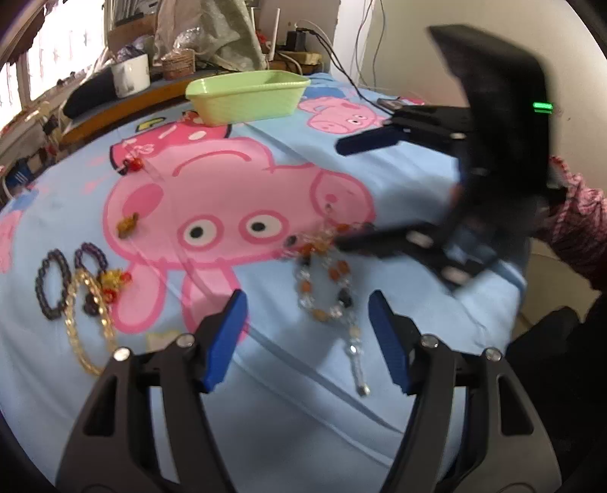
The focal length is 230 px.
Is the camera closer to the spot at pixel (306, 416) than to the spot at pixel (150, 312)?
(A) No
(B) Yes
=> (B) Yes
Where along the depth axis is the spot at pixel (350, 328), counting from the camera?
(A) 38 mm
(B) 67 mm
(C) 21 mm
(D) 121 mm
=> (D) 121 mm
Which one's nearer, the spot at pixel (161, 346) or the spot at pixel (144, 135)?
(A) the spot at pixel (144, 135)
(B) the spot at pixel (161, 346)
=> (B) the spot at pixel (161, 346)
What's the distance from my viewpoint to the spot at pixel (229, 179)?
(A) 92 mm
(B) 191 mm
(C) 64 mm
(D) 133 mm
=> (B) 191 mm
